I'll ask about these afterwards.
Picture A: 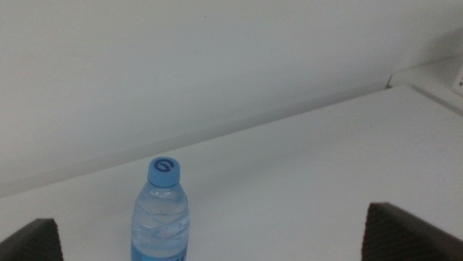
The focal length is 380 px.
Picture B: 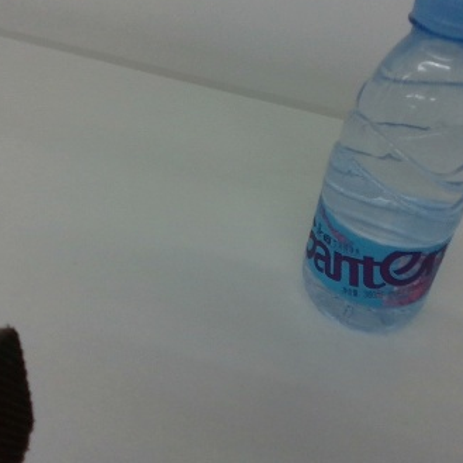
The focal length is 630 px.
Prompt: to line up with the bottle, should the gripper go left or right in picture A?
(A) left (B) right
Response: A

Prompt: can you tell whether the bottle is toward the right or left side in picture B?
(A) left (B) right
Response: B

